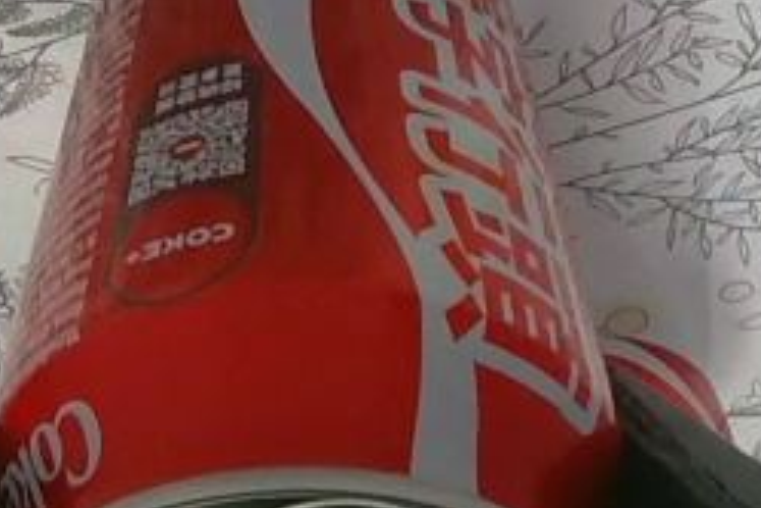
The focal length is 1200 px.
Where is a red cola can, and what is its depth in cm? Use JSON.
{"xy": [304, 439], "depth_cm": 9.6}
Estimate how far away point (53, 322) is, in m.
0.11
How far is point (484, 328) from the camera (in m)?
0.11
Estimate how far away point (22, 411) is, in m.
0.11
